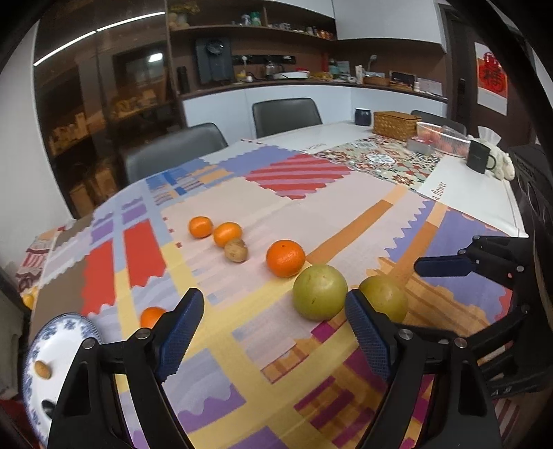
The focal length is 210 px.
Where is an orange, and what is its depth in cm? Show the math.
Location: (285, 255)
Edge pixels: (266, 258), (305, 258)
Size in pixels = 305 - 266 = 39 px
Actual size ≈ 3.9 cm
Depth = focal length * actual size / size in pixels = 210 * 3.9 / 39 = 21.0 cm
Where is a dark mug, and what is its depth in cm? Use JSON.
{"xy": [363, 116], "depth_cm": 83.5}
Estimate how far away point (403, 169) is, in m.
0.430
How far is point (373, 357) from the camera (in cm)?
7.2
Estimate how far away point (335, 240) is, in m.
0.263
